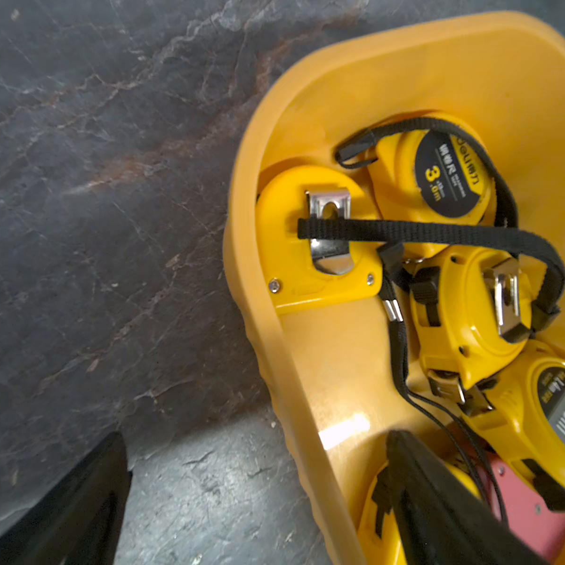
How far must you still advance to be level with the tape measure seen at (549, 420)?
Around 29 millimetres.

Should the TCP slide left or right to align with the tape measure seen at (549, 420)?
Right.

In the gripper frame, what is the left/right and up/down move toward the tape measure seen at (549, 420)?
Right: 122 millimetres; down: 22 millimetres.

